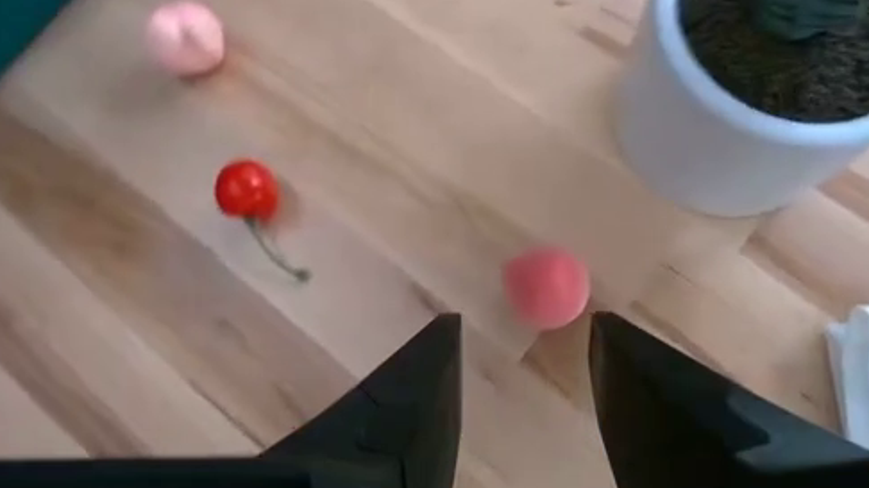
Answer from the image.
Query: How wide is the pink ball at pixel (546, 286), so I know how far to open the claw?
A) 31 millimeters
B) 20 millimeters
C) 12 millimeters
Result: A)
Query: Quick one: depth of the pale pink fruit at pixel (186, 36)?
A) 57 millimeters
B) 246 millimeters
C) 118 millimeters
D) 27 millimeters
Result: B)
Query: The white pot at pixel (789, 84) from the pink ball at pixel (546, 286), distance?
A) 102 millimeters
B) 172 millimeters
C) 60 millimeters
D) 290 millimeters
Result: A)
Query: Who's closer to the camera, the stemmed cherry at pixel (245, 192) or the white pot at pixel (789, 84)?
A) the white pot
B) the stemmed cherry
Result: A)
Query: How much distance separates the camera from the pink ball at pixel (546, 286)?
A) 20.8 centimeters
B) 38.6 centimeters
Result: A)
